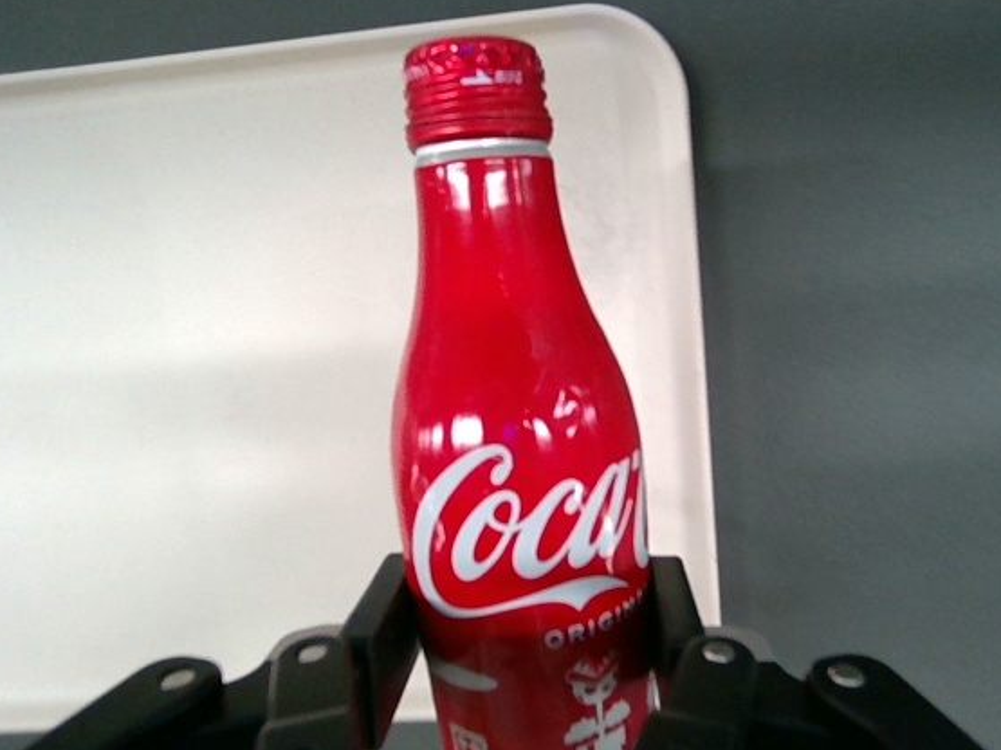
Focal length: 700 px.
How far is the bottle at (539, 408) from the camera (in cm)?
12.6
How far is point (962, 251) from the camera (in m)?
0.25
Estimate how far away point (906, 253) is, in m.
0.25
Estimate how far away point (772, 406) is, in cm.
26.6
